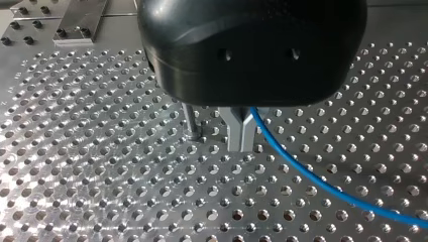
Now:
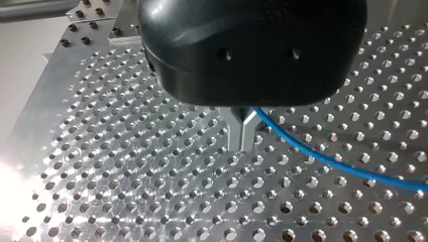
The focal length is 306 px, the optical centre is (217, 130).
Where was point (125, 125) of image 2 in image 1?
[64, 131]
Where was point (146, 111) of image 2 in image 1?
[86, 117]
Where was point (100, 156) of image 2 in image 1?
[36, 163]
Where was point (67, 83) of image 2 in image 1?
[6, 84]
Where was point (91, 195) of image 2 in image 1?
[26, 202]
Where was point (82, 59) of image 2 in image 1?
[23, 60]
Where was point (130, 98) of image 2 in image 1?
[70, 103]
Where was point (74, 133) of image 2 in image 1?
[11, 138]
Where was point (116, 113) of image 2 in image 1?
[55, 118]
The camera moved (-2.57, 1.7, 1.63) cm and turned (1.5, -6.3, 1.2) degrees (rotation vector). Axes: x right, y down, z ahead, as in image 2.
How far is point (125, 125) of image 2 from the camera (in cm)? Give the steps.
Same point in image 1: (64, 131)
Lens distortion: small
With the camera's turn undone = (64, 131) rotated by (-1.5, 6.3, -1.2) degrees = (104, 142)
Parallax in x = 104 − 125 = -21 px
Pixels from centre = 104 − 217 = -113 px
Depth = (focal length × move right − pixels from centre × move ahead) / parallax = (306 × (-2.57) − (-113) × 1.63) / (-21) = (-786.42 − (-184.19)) / (-21) = -602.23 / (-21) = 28.7 cm
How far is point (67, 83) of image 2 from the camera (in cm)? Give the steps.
Same point in image 1: (6, 84)
Lens distortion: small
With the camera's turn undone = (6, 84) rotated by (-1.5, 6.3, -1.2) degrees = (52, 99)
Parallax in y = 99 − 83 = 16 px
Pixels from centre = 99 − 130 = -31 px
Depth = (focal length × move down − pixels from centre × move ahead) / parallax = (306 × 1.7 − (-31) × 1.63) / 16 = (520.2 − (-50.53)) / 16 = 570.73 / 16 = 35.7 cm
